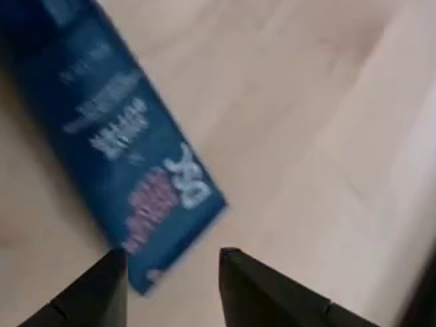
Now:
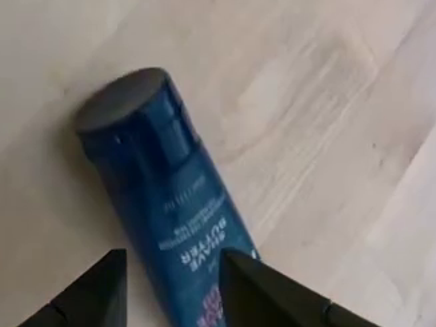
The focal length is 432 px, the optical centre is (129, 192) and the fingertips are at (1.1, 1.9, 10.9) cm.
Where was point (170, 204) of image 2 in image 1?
[67, 74]
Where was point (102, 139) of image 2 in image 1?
out of view
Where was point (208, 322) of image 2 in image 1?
[140, 223]
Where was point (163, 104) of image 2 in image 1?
out of view
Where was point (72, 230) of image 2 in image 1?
out of view
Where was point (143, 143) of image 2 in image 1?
[22, 0]
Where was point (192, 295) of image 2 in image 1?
[114, 189]
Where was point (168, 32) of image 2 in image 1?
out of view
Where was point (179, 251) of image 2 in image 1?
[88, 134]
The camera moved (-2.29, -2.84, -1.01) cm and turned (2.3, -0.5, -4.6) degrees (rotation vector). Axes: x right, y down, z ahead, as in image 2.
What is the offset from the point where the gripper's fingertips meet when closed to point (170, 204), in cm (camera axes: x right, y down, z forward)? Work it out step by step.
Match in image 1: (67, 74)
Lens distortion: small
With the camera's turn undone = (67, 74) rotated by (-2.3, 0.5, 4.6) degrees = (80, 88)
Disparity in y = 88 - 204 = -116 px
Pixels from centre = 88 - 192 = -104 px
Depth = (focal length * move down - pixels from centre * move ahead) / disparity = (432 * (-2.84) - (-104) * (-1.01)) / (-116) = (-1226.88 - 105.04) / (-116) = -1331.92 / (-116) = 11.5 cm
Right of the camera = (x - centre x) * depth / focal length = (170 - 129) * 11.5 / 432 = 1.1 cm
Down from the camera = (y - centre y) * depth / focal length = (204 - 192) * 11.5 / 432 = 0.3 cm
Offset = (right, down, depth) - fingertips = (1.1, 0.3, 11.5) - (1.1, 1.9, 10.9) = (0.0, -1.6, 0.6) cm
Is that point where the fingertips would close? maybe
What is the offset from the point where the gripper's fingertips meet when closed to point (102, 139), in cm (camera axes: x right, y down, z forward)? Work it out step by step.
Match in image 1: out of view, so can't triangulate
Depth by eye ~ 10.5 cm
Right of the camera = (x - centre x) * depth / focal length = (102 - 129) * 10.5 / 432 = -0.7 cm
Down from the camera = (y - centre y) * depth / focal length = (139 - 192) * 10.5 / 432 = -1.3 cm
Offset = (right, down, depth) - fingertips = (-0.7, -1.3, 10.5) - (1.1, 1.9, 10.9) = (-1.8, -3.2, -0.4) cm
Is that point where the fingertips would close? no
